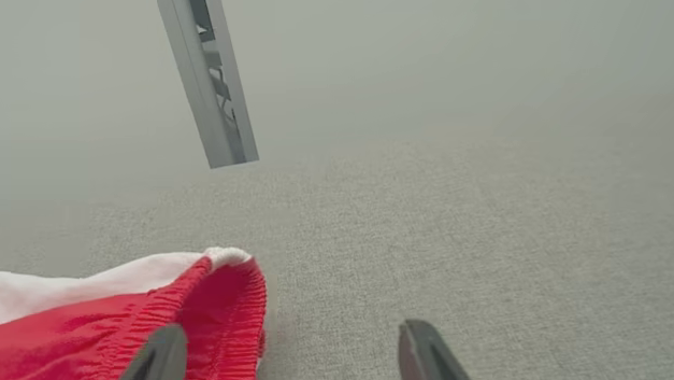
depth at point <612, 326>: 8 in
depth at point <63, 269>: 12 in
depth at point <227, 172>: 16 in
